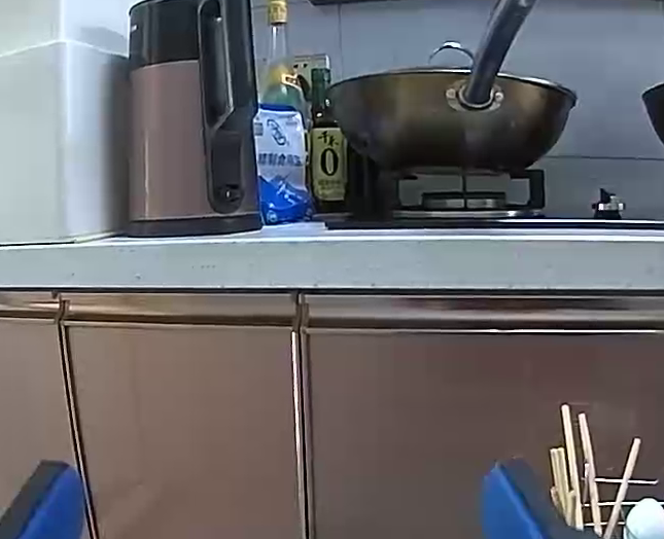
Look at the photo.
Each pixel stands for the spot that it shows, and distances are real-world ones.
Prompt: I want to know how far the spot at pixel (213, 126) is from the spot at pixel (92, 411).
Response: 0.325 m.

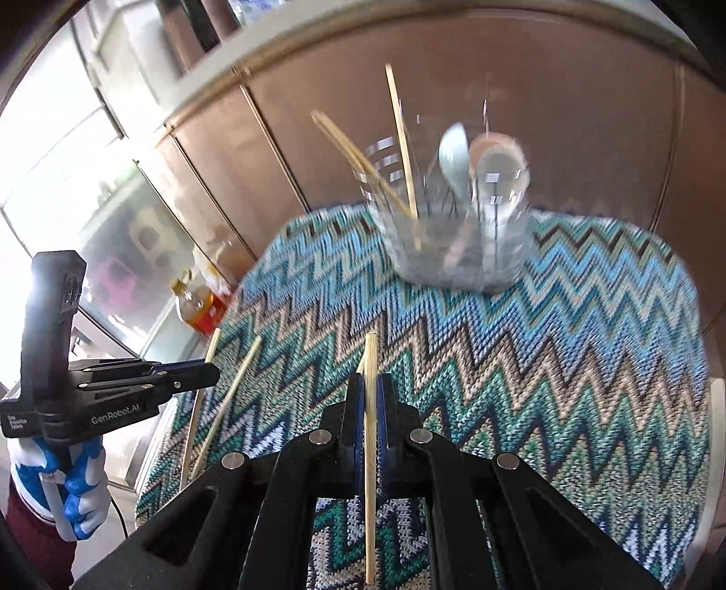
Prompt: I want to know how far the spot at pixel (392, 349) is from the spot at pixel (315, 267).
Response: 0.171 m.

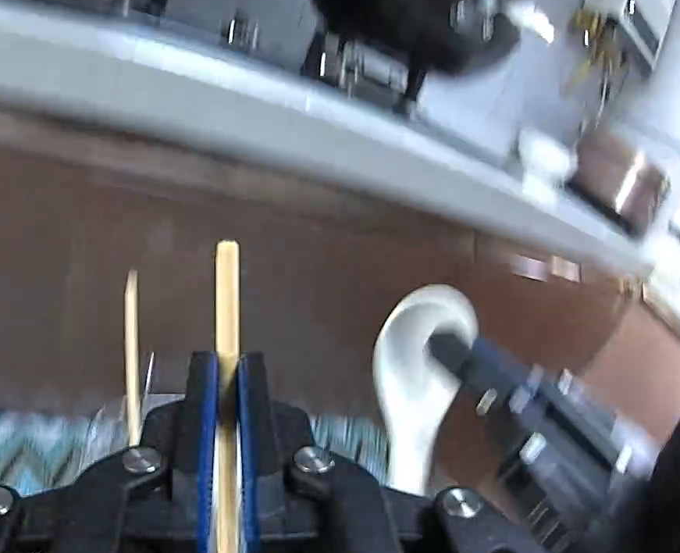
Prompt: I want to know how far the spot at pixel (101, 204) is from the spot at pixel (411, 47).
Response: 0.431 m.

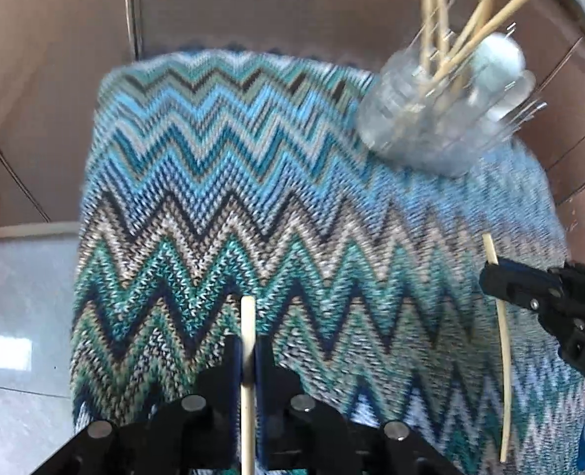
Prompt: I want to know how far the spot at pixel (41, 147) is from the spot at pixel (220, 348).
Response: 0.413 m.

